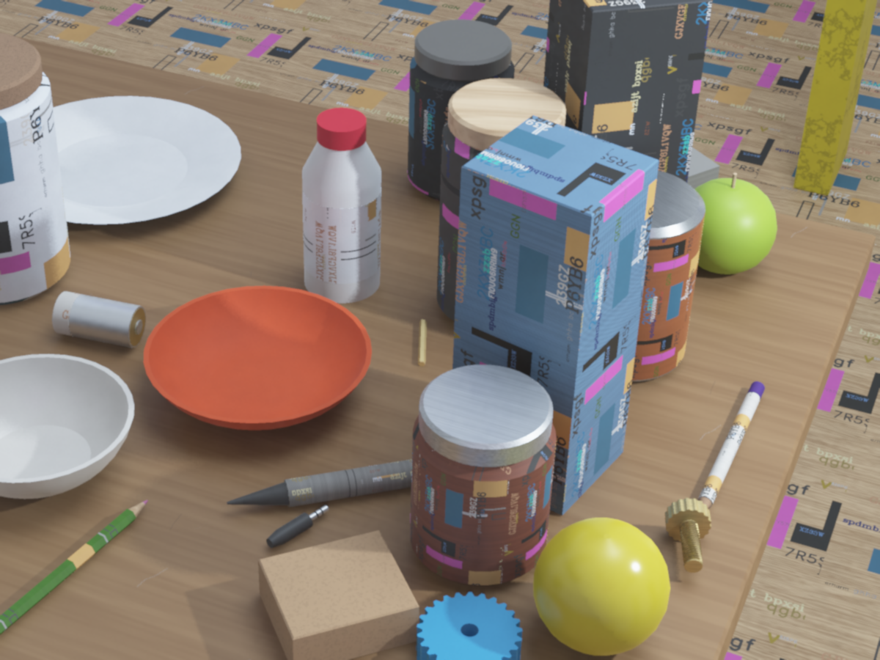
Between pixel (45, 100) and the box at pixel (338, 599), the distance is 37 centimeters.
Between pixel (284, 201) and the marker at pixel (332, 485), the distance is 31 centimeters.
Between pixel (666, 130) and the pen at pixel (731, 444), the distance is 19 centimeters.
Between pixel (569, 45) and pixel (712, 252), the distance is 17 centimeters.
Between pixel (254, 492) and pixel (694, 526), the distance is 23 centimeters.
